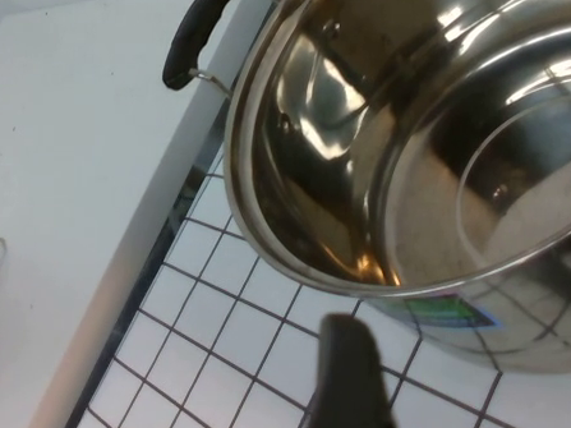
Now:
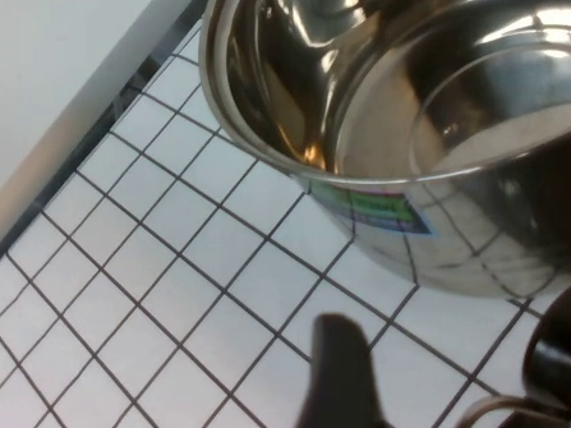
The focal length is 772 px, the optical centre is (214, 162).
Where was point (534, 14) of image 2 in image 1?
[547, 69]
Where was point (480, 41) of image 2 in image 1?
[501, 106]
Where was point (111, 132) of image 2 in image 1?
[165, 263]
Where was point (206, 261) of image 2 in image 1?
[282, 381]
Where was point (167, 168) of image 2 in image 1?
[226, 290]
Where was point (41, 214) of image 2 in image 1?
[114, 360]
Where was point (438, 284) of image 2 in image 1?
[521, 368]
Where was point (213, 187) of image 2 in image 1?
[274, 301]
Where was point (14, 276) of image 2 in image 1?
out of view
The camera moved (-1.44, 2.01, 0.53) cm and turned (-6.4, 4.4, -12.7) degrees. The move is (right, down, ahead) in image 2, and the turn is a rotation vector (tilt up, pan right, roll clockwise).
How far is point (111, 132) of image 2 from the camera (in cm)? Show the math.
Same point in image 1: (165, 263)
Lens distortion: small
With the camera's turn undone = (165, 263) rotated by (6.4, -4.4, 12.7) degrees = (94, 158)
Shift in y = 158 - 132 = 26 px
Pixels from centre = 158 - 162 = -4 px
Depth = (focal length * move down - pixels from centre * move ahead) / shift = (772 * 2.01 - (-4) * 0.53) / 26 = (1551.72 - (-2.12)) / 26 = 1553.84 / 26 = 59.8 cm
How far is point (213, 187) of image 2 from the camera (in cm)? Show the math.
Same point in image 1: (274, 301)
Lens distortion: small
With the camera's turn undone = (274, 301) rotated by (6.4, -4.4, 12.7) degrees = (193, 217)
Shift in y = 217 - 187 = 30 px
Pixels from centre = 217 - 162 = 55 px
Depth = (focal length * move down - pixels from centre * move ahead) / shift = (772 * 2.01 - 55 * 0.53) / 30 = (1551.72 - 29.15) / 30 = 1522.57 / 30 = 50.8 cm
